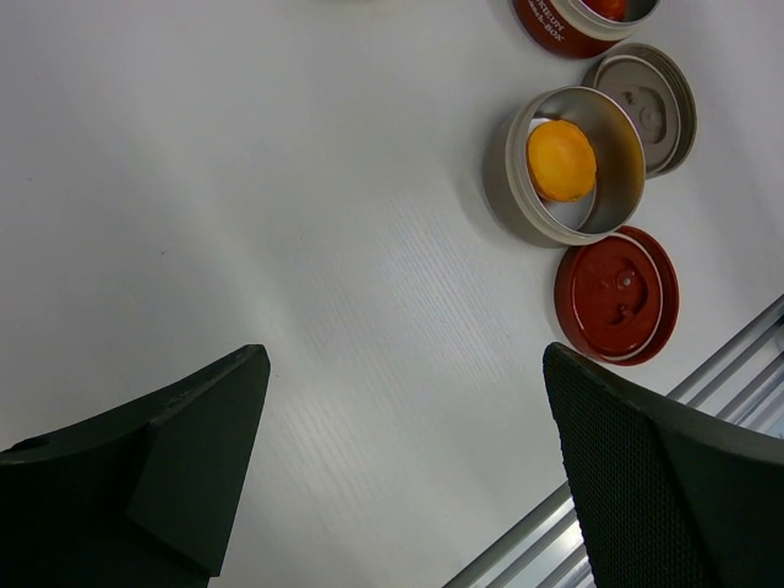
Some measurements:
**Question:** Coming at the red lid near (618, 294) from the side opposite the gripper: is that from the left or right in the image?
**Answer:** right

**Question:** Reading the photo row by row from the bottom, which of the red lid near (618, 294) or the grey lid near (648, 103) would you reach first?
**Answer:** the red lid

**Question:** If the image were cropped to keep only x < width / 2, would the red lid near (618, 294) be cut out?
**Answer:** yes

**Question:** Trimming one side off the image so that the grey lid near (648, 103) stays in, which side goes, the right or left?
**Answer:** left

